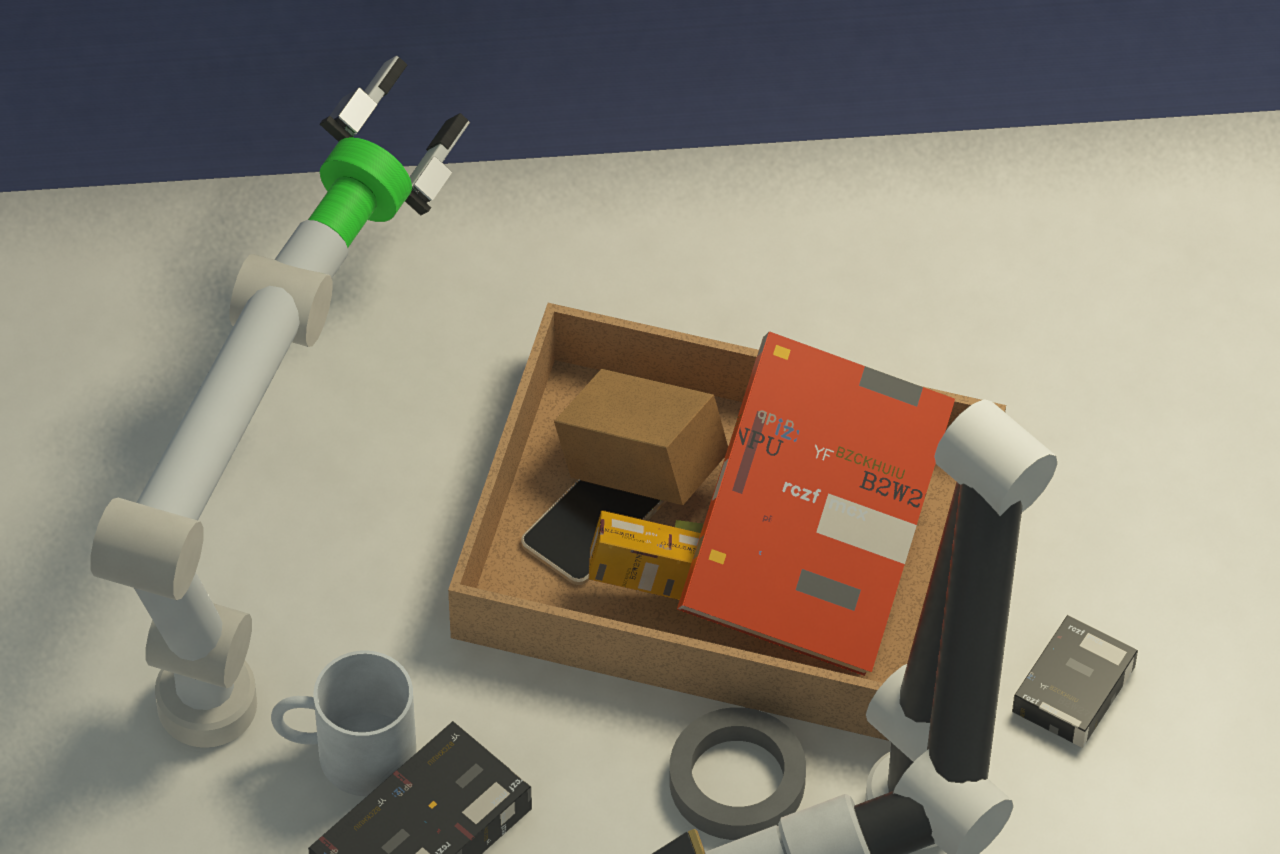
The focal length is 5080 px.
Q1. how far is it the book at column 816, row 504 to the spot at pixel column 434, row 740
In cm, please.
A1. ~37 cm

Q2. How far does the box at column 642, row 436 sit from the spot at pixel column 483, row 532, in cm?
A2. It's about 15 cm.

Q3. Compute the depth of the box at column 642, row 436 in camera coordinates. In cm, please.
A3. 421 cm, roughly.

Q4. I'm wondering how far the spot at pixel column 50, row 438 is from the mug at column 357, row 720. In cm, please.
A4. Looks like 39 cm.

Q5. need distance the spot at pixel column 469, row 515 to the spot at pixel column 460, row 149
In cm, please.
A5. Roughly 37 cm in a straight line.

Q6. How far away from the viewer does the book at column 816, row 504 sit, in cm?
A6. Depth: 417 cm.

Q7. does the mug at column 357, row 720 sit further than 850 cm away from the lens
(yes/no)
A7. No

